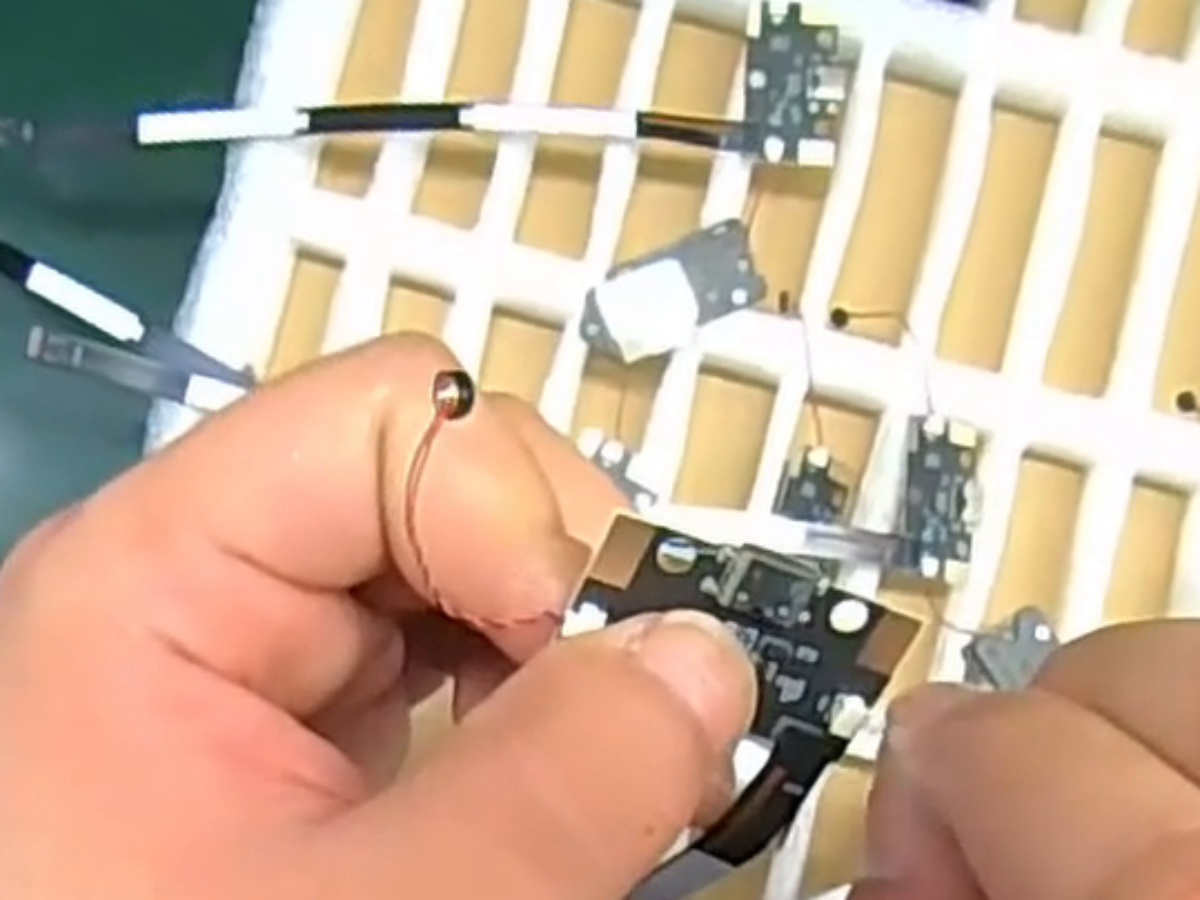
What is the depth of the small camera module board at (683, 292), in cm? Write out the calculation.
Edges: (581, 335), (753, 257)
Actual span: about 4.1 cm
Span in pixels = sqrt((753 - 581)^2 + (335 - 257)^2) = 189 px
Focal length: about 1510 px
Distance from the camera = focal length * actual span / span in pixels = 1510 * 4.1 / 189 = 32.8 cm
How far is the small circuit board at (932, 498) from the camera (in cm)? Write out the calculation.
Edges: (950, 420), (929, 582)
Actual span: about 3.6 cm
Span in pixels = sqrt((950 - 929)^2 + (582 - 420)^2) = 163 px
Distance from the camera = focal length * actual span / span in pixels = 1510 * 3.6 / 163 = 33.3 cm
